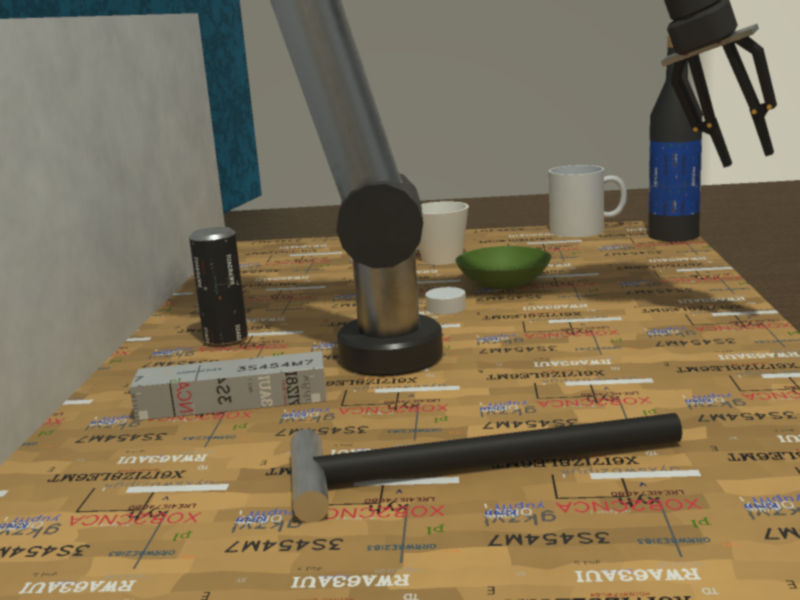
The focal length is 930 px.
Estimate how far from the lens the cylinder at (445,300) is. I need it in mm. 1143 mm
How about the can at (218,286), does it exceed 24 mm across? Yep
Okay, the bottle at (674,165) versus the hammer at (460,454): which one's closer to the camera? The hammer
